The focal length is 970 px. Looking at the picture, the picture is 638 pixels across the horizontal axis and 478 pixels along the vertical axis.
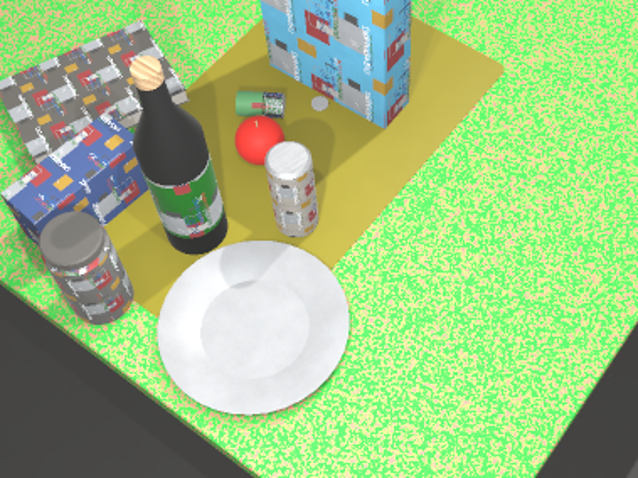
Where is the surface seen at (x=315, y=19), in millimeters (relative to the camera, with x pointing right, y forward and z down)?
(-4, 1185, -268)

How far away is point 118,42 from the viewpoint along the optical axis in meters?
1.346

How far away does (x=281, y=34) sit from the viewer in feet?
4.135

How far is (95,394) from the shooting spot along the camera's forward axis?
1.785 metres

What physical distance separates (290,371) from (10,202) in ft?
1.232

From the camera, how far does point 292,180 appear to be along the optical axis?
1086 mm

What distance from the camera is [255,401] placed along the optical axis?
107.6 cm

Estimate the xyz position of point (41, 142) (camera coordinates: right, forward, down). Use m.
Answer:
(-0.356, 1.266, -0.124)

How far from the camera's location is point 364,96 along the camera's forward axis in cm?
124.5

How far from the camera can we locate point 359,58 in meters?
1.186

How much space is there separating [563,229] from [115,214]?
0.555 m

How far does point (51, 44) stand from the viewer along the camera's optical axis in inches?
54.49

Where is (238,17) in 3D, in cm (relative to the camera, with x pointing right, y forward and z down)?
(-11.5, 139.0, -31.6)

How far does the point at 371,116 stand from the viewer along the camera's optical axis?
127.1cm
